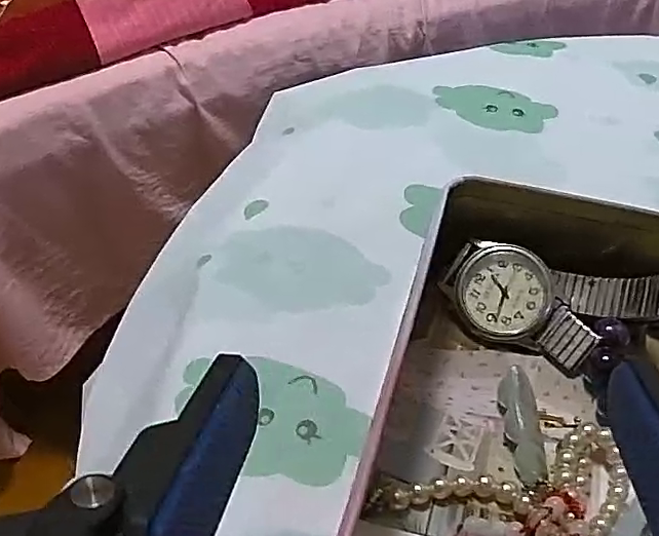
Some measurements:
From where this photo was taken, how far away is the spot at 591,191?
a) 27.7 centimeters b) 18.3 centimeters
a) 27.7 centimeters
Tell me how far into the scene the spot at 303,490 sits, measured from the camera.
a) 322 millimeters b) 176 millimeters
b) 176 millimeters
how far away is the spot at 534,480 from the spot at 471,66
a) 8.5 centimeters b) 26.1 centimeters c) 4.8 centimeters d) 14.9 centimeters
b) 26.1 centimeters
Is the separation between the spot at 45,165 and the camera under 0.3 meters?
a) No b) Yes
a) No
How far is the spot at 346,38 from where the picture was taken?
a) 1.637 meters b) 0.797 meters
b) 0.797 meters
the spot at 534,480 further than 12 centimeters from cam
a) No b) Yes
b) Yes
